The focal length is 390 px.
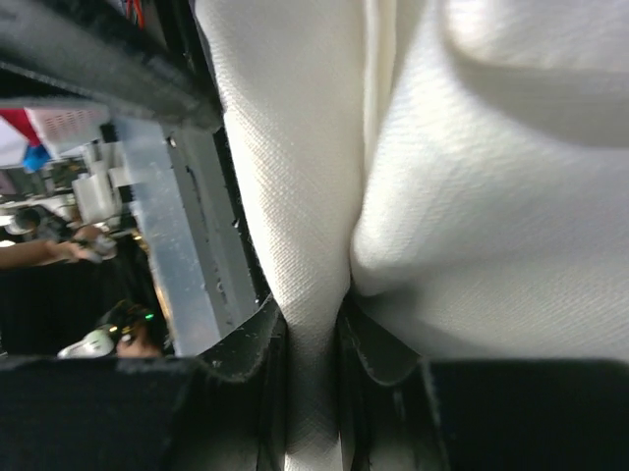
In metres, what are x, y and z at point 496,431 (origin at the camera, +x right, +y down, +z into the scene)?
(0.014, 0.015, 0.030)

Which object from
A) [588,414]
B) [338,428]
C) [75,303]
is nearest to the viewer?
[588,414]

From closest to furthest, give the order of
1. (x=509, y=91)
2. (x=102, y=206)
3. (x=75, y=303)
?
(x=509, y=91)
(x=102, y=206)
(x=75, y=303)

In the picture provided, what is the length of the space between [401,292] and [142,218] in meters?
0.615

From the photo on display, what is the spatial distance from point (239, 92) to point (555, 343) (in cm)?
8.7

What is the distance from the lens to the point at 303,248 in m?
0.095

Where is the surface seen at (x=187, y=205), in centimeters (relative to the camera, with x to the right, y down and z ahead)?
(-11.0, -2.9, 32.3)

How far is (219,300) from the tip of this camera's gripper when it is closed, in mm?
181

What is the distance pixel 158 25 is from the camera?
0.244m

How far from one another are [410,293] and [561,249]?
0.132 ft

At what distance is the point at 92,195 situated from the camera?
0.891 metres

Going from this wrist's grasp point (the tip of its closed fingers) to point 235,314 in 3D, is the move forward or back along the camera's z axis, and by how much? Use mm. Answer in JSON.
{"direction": "forward", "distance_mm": 137}

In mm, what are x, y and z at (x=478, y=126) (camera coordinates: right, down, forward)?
(26, -19, 63)

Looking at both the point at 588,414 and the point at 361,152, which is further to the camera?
the point at 361,152

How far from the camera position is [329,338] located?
103 mm

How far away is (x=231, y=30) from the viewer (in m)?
0.087

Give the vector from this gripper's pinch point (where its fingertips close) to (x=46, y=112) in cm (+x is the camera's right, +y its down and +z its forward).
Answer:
(-37.0, -19.4, 37.1)

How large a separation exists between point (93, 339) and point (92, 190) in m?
0.470

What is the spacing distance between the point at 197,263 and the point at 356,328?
0.928 ft

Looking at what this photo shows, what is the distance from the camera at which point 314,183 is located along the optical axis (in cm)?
9.2

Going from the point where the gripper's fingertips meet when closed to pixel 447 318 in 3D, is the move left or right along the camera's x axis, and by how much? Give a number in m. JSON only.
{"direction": "right", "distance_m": 0.034}

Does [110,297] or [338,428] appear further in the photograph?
[110,297]

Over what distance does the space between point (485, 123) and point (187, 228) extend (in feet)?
1.074

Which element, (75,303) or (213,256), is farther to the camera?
(75,303)

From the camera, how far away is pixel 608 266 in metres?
0.066

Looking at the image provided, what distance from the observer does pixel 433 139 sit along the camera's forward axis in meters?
0.070

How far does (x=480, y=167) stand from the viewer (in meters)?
0.065
